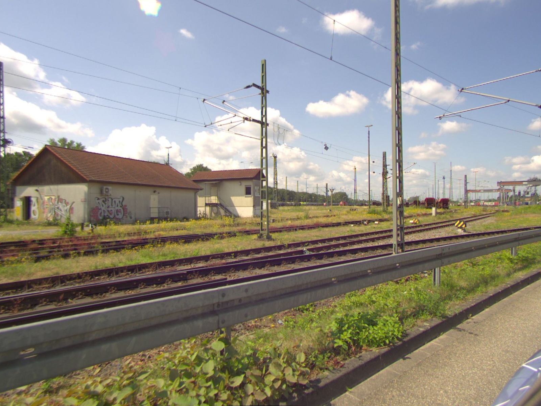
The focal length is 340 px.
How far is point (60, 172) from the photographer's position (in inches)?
1083

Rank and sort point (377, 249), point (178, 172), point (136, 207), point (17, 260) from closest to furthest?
point (17, 260), point (377, 249), point (136, 207), point (178, 172)

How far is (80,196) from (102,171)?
3.25 m

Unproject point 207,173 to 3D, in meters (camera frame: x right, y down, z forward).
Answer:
(-8.63, -3.89, 45.97)

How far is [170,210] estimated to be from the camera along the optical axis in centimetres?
3576

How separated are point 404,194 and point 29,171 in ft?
105

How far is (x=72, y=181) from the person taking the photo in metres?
27.0

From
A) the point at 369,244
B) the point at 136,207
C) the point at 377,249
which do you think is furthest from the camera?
the point at 136,207

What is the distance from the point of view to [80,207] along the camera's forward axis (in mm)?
26660

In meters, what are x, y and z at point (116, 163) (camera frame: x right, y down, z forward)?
(-15.08, -3.70, 32.55)

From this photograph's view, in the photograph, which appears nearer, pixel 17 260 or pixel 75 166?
pixel 17 260

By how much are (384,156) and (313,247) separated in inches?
1600

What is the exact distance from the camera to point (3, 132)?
25.7 metres

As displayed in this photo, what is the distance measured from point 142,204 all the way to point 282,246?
22.6 meters

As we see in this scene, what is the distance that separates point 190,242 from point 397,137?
960 centimetres

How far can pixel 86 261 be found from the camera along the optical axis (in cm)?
1002

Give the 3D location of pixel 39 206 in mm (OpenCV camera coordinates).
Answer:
(-20013, 298, 28633)

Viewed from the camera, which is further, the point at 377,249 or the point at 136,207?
the point at 136,207

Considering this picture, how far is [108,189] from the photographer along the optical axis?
2766 centimetres

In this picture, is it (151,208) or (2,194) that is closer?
(2,194)

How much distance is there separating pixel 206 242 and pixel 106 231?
9.32 metres

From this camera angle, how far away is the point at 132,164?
34880 mm

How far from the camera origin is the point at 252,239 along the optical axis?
16.3m
